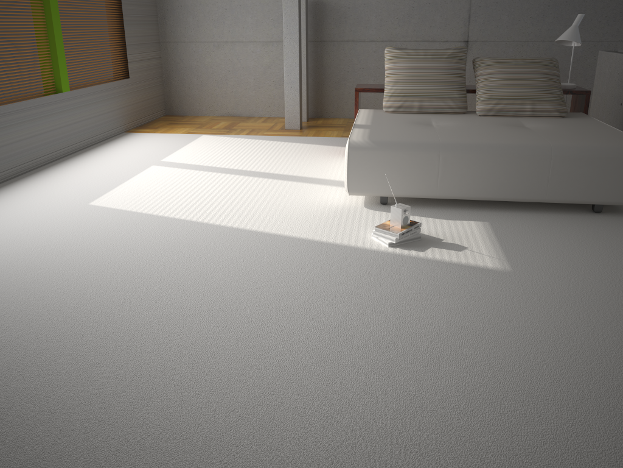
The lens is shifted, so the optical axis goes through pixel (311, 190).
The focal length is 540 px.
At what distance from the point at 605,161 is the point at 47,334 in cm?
362

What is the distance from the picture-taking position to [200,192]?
14.8ft

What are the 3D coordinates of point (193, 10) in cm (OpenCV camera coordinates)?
(-171, -261, 779)

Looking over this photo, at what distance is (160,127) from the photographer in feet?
24.0

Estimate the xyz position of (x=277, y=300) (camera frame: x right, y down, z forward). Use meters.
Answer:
(-0.18, 0.56, 2.75)

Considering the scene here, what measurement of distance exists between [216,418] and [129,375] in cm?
47

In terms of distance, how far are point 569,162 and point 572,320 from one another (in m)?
1.60

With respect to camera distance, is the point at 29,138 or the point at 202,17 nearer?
the point at 29,138

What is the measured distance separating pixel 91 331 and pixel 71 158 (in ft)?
12.0

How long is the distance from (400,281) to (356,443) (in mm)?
1231

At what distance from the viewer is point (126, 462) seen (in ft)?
5.70

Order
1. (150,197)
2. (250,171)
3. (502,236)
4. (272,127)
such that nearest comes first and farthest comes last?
(502,236)
(150,197)
(250,171)
(272,127)

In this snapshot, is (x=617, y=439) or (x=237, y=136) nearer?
(x=617, y=439)

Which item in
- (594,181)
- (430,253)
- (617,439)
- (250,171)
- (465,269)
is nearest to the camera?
(617,439)

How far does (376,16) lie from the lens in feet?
24.5

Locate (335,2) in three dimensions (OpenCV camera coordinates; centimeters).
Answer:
(33, -261, 748)

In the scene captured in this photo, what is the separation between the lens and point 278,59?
308 inches

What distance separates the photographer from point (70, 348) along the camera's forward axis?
235cm

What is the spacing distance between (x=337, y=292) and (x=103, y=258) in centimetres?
147

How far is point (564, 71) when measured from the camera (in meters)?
7.33

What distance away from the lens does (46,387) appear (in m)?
2.10

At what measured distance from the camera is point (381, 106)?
7820mm

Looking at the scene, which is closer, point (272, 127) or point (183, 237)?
point (183, 237)
